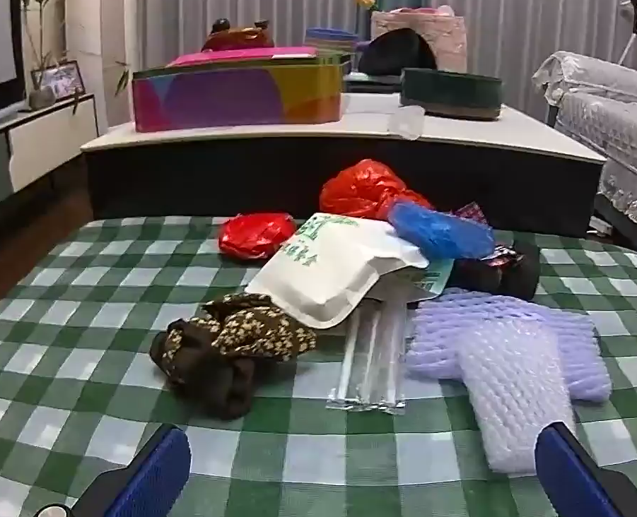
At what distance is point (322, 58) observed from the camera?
422 mm

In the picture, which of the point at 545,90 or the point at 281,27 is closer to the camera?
the point at 545,90

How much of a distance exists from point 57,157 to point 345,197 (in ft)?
5.012

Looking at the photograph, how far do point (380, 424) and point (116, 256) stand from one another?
0.321 meters

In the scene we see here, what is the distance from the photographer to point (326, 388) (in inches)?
9.89

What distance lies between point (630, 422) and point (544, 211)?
10.70 inches

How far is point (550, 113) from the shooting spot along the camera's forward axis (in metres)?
1.610

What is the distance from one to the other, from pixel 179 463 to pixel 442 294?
0.841 feet

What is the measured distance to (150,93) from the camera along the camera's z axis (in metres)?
0.450

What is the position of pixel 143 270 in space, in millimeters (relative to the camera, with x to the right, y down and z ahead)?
(-164, 8, 385)

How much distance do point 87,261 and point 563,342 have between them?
0.435 m

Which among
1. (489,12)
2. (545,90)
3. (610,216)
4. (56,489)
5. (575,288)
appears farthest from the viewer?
(489,12)

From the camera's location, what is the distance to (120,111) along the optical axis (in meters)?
1.783

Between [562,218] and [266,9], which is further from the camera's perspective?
[266,9]

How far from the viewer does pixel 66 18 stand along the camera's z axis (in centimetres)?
157.4

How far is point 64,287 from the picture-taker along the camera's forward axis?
36.3 cm

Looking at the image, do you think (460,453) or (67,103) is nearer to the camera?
(460,453)

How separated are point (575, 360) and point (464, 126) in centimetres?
32.3

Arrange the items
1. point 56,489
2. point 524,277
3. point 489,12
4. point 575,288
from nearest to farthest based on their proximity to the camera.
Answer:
point 56,489 < point 524,277 < point 575,288 < point 489,12

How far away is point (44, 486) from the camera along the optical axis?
179 mm

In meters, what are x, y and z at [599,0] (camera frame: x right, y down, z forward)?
(1.448, -1.466, 1.684)

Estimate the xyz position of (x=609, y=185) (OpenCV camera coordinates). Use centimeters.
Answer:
(90.1, -25.5, 113.4)

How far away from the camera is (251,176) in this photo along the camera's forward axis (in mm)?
445
